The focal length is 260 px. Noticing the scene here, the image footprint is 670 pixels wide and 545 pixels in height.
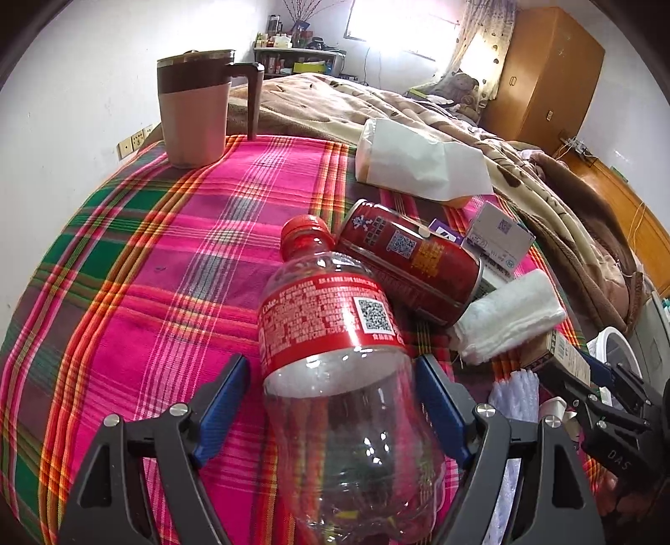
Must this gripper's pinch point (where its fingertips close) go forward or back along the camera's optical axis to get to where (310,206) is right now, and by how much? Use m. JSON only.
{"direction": "forward", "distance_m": 0.084}

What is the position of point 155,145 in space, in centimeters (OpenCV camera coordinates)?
(-25.3, -20.8, 26.6)

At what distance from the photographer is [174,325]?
0.419ft

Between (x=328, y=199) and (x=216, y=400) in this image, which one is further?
(x=328, y=199)

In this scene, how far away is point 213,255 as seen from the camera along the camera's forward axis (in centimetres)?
16.3

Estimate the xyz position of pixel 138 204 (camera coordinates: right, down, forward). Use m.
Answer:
(-0.177, -0.079, 0.180)

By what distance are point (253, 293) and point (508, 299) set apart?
167 mm

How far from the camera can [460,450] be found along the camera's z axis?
0.063 metres

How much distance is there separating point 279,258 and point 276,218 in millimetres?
44

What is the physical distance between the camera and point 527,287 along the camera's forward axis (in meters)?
0.145

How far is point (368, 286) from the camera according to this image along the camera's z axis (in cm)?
10.8

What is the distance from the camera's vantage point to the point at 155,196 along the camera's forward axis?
7.47 inches

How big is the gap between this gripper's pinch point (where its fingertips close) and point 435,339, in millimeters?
72

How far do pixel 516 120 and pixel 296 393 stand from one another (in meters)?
2.280

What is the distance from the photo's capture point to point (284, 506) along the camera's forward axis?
8.6 cm

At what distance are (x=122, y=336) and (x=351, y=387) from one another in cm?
13.4

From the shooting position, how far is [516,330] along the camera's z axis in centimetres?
13.6

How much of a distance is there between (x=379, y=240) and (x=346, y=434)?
0.099 metres

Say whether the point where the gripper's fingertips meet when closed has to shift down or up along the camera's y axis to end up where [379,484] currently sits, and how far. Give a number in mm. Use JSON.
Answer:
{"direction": "down", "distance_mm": 30}

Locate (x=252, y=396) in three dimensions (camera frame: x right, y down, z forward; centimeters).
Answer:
(-3.9, 5.2, 11.6)

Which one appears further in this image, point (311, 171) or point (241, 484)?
point (311, 171)

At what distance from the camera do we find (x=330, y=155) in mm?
282

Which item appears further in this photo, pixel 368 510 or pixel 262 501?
pixel 262 501

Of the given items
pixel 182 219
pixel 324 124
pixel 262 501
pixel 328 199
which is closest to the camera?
pixel 262 501

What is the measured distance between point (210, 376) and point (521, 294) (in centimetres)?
20.1

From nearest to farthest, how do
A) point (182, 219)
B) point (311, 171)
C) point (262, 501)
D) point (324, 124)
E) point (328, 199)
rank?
point (262, 501)
point (182, 219)
point (328, 199)
point (311, 171)
point (324, 124)

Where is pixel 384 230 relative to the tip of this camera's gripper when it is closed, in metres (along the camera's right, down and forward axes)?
(0.029, -0.067, 0.007)
